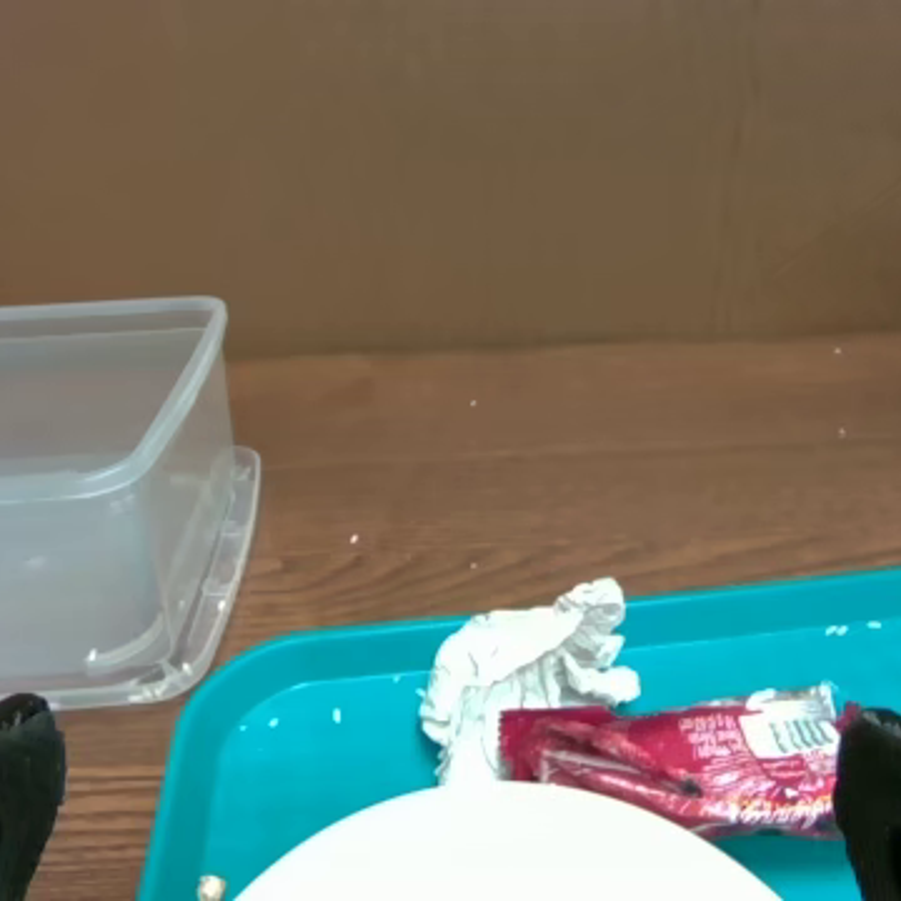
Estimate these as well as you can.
How much reach is still needed along the approach axis to get level with the red wrapper at (719, 764)?
13.0 cm
how far left-right is the red wrapper at (719, 764) relative to the hand
right by 9.1 cm
Vertical offset of the red wrapper at (719, 764) w.r.t. gripper axis, tool frame.
down by 14.4 cm
